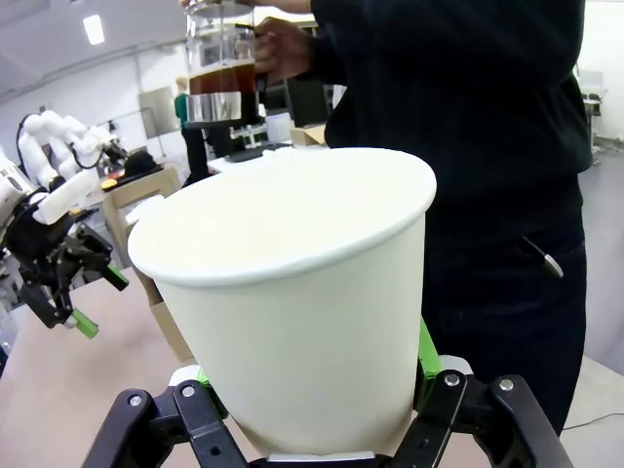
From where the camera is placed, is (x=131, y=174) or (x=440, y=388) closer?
(x=440, y=388)

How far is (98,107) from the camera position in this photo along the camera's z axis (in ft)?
16.353

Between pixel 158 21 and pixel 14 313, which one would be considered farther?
pixel 158 21

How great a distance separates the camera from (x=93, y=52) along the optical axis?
4.173 metres

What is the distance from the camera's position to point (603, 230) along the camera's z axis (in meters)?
2.116

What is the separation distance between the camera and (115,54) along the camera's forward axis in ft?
15.858

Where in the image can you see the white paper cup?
(293, 293)

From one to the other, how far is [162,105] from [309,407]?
21.114 feet

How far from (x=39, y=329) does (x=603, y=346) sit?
207.6 cm

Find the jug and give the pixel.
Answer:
[219, 68]

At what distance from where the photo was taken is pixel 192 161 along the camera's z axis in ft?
13.960

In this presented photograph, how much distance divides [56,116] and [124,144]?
424.2 centimetres

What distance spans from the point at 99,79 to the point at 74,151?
4399mm

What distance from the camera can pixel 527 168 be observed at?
10.75 inches

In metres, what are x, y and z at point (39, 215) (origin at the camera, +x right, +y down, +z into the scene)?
(-0.284, -0.027, 0.292)

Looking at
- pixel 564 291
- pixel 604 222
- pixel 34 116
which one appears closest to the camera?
pixel 564 291

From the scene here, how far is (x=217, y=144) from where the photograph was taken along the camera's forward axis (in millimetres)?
4091

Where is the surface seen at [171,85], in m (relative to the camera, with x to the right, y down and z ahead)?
(-2.484, -2.747, 5.492)

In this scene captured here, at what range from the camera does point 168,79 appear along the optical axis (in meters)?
5.446
